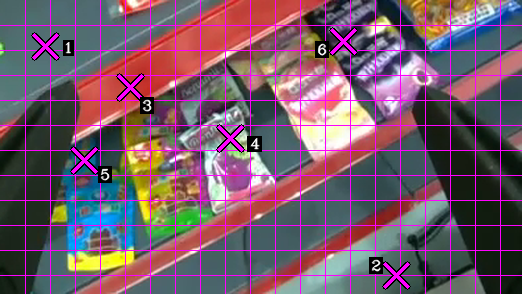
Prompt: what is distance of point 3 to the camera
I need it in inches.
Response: Approximately 12.5 in.

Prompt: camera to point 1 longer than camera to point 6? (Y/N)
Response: N.

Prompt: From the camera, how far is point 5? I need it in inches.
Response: It's 28.5 in away.

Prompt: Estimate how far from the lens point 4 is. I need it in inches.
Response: Around 27.3 in.

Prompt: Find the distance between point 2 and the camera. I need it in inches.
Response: Somewhere near 42.3 in.

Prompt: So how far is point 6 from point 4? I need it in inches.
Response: 10.1 in or so.

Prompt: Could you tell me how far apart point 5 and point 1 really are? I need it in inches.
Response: ~17.1 in

